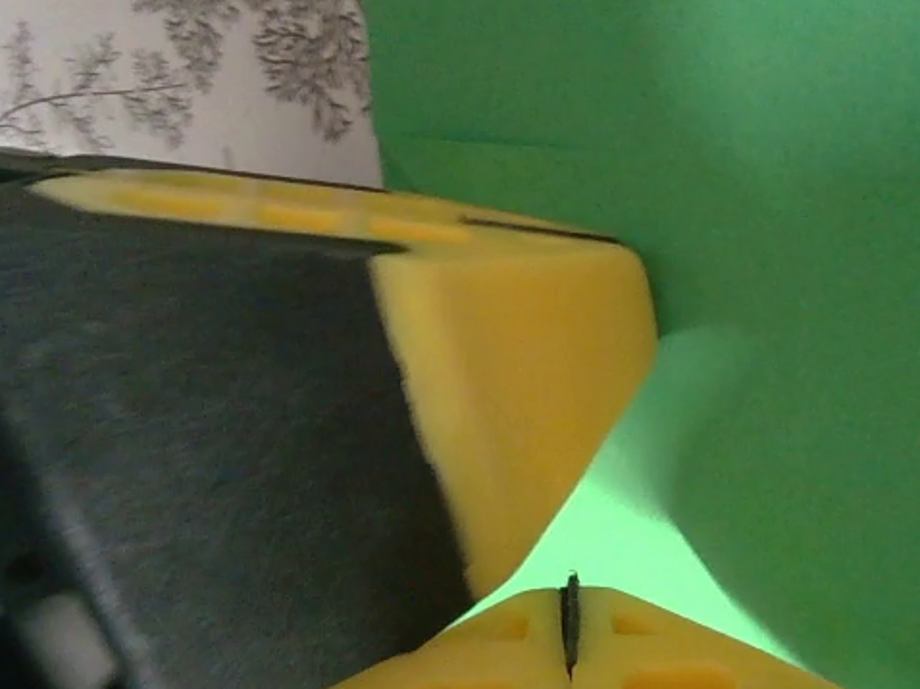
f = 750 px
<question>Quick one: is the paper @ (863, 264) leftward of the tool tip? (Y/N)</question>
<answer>N</answer>
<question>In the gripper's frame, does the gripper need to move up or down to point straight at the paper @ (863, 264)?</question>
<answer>Move up.</answer>
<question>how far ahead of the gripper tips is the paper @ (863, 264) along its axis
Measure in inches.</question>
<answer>The paper @ (863, 264) is 0.3 inches ahead.</answer>
